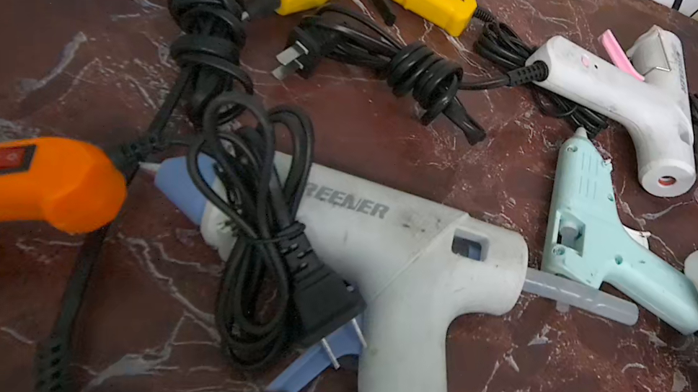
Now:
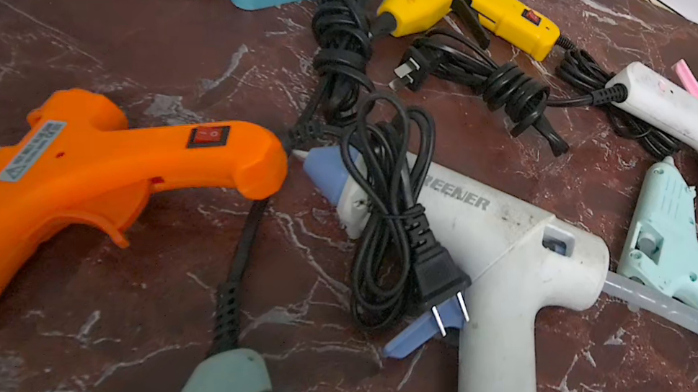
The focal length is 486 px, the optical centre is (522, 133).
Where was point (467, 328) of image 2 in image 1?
[365, 355]
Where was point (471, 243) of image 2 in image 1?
[368, 257]
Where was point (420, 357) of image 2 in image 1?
[314, 391]
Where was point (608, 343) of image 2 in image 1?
[532, 343]
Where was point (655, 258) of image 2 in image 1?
[578, 247]
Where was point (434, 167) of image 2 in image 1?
[319, 173]
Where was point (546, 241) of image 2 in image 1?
[458, 244]
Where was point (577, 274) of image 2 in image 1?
[492, 279]
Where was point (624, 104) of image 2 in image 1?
[546, 83]
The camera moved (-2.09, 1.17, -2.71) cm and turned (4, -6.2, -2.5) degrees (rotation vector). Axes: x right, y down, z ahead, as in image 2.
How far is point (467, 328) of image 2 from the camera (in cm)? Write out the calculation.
In image 1: (365, 355)
Lens distortion: small, but non-square pixels can throw off triangulation
Depth by eye ≈ 22.6 cm
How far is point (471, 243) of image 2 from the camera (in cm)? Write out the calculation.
In image 1: (368, 257)
Lens distortion: small, but non-square pixels can throw off triangulation
Depth by eye ≈ 23.8 cm
